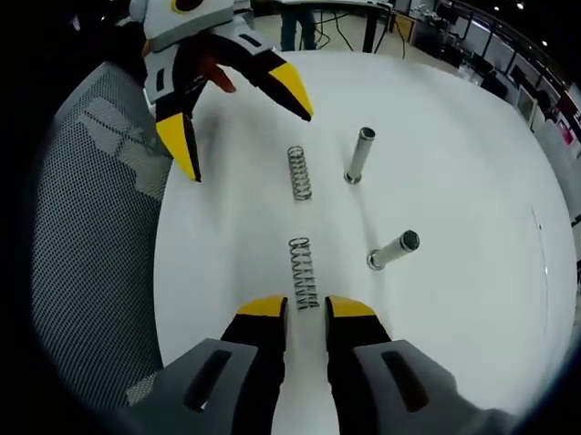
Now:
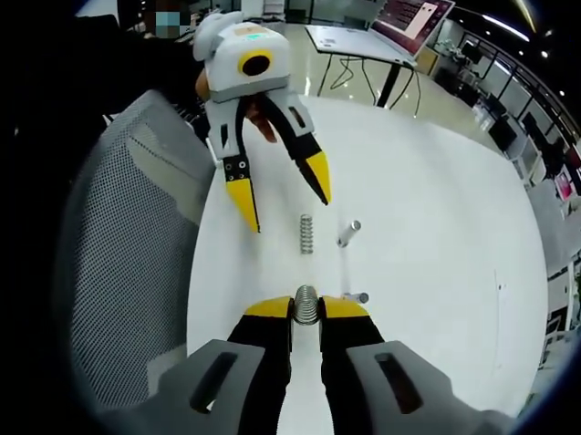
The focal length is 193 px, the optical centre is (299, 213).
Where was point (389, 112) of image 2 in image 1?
[374, 55]
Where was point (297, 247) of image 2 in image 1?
[290, 194]
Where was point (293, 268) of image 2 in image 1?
[286, 222]
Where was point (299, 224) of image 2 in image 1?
[287, 163]
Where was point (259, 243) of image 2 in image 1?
[235, 199]
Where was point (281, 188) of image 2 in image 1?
[259, 129]
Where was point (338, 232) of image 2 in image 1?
[344, 164]
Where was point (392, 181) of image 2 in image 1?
[397, 108]
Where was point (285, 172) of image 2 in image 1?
[262, 114]
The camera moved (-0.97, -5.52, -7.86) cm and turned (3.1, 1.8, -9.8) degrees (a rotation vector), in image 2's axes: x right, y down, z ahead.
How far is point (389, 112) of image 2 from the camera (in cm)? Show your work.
Same point in image 1: (374, 55)
Lens distortion: too large to triangulate
Depth ≈ 42.4 cm
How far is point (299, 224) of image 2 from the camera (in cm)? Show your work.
Same point in image 1: (287, 163)
Lens distortion: small
With the camera's turn undone = (287, 163) rotated by (-3.1, -1.8, 9.8) degrees = (289, 172)
Shift in y = 172 - 224 = -52 px
Pixels from centre = 172 - 213 = -41 px
Depth = (focal length * move down - pixels from centre * move ahead) / shift = (193 * (-5.52) - (-41) * (-7.86)) / (-52) = (-1065.36 - 322.26) / (-52) = -1387.62 / (-52) = 26.7 cm
